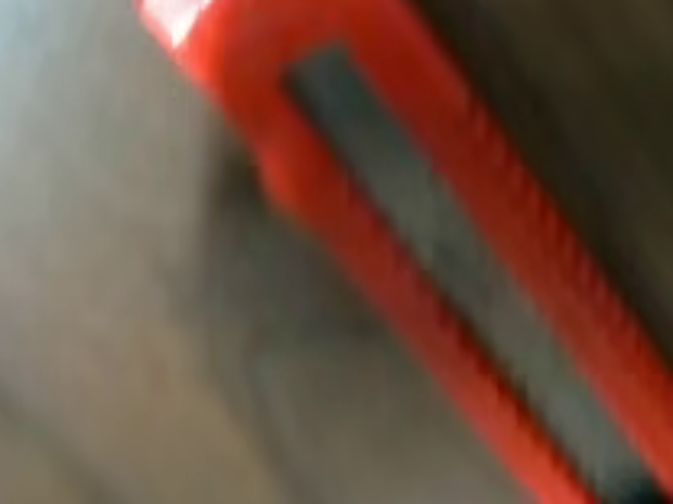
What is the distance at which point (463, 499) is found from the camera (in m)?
0.158

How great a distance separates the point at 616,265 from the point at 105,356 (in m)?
0.068

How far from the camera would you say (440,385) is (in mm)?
146

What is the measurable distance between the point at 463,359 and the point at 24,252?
0.187 ft

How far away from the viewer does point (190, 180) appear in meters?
0.129

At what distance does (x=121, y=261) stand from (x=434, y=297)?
0.129 ft

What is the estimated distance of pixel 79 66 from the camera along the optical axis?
0.121 meters

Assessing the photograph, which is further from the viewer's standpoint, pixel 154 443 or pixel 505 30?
pixel 154 443

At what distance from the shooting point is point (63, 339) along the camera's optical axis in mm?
141

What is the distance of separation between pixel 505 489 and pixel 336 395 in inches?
1.21

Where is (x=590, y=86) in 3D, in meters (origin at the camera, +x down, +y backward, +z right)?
(-0.020, -0.124, 0.031)

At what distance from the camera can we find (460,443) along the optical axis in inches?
6.01

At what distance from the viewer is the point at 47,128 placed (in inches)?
4.93

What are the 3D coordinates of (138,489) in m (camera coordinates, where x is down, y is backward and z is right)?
(0.032, -0.155, -0.027)

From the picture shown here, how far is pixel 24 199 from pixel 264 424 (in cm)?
4.5

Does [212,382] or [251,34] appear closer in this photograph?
[251,34]

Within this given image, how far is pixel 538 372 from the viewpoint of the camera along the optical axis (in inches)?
5.74

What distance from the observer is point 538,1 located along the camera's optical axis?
0.118m

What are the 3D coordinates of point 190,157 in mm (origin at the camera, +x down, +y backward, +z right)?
(-12, -128, -17)

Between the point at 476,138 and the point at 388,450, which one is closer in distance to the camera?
the point at 476,138
